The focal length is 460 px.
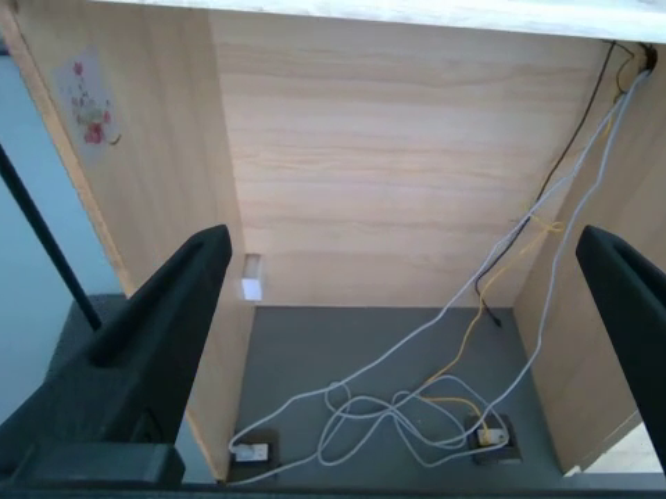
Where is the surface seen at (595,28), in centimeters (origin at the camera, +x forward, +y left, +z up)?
(31.7, -18.0, 15.2)

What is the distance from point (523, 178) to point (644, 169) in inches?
9.86

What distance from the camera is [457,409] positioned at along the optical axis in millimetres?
1119

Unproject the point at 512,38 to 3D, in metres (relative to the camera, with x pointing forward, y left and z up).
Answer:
(0.815, -0.313, 0.367)

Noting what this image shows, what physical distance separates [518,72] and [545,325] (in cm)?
60.2

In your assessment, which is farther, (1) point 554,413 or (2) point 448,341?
(2) point 448,341

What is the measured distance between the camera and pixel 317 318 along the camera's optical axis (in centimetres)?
127.5

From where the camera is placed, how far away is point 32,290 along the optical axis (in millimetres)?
1337

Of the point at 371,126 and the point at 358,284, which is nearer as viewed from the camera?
the point at 371,126

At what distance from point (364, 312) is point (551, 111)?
0.68 m

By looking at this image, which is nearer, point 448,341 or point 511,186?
point 511,186

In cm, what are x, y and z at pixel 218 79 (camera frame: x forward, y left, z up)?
(87.0, 20.0, 29.9)

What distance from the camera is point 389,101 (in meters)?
0.89

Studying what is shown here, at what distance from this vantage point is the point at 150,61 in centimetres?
58.3

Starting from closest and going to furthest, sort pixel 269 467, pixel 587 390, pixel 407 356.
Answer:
pixel 587 390
pixel 269 467
pixel 407 356

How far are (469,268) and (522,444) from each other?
436mm

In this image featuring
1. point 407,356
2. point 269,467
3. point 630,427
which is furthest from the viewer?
point 407,356

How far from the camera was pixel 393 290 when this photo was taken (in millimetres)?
1268

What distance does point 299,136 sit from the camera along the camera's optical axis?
3.114 feet

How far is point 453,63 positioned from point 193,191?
49.8 cm

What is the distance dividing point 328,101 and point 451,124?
0.799 ft

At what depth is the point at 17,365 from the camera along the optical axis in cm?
120.0

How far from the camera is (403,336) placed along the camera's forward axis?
1244 millimetres
